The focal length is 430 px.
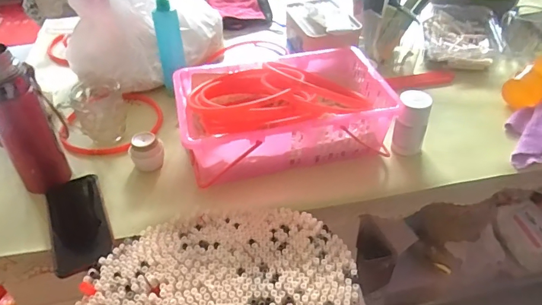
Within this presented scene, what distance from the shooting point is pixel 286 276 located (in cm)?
49.4

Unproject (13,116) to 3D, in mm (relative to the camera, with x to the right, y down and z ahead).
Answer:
(-333, -47, 561)

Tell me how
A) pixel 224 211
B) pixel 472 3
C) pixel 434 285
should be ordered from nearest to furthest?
pixel 224 211 < pixel 434 285 < pixel 472 3

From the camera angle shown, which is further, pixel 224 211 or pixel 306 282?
pixel 224 211

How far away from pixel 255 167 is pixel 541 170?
1.446 feet

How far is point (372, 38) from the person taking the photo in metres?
0.92

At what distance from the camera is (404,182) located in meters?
0.66

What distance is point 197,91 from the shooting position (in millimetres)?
670

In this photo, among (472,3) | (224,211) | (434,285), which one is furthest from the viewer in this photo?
(472,3)

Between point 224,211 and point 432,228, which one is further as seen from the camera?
point 432,228

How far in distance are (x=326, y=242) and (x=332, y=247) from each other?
0.01 meters

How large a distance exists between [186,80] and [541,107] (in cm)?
62.5

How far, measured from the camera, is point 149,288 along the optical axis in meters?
0.49

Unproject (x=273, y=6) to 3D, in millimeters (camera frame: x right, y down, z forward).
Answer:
(7, -384, 1139)

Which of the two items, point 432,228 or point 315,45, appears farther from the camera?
point 432,228

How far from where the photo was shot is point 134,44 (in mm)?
847

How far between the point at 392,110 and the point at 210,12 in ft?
1.60

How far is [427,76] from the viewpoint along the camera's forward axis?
881 millimetres

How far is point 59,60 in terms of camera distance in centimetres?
99.7

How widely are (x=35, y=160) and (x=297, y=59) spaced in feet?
1.45

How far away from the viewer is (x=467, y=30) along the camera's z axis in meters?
0.99

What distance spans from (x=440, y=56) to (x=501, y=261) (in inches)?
18.24

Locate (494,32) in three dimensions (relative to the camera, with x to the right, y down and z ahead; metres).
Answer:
(0.479, -0.256, 0.928)
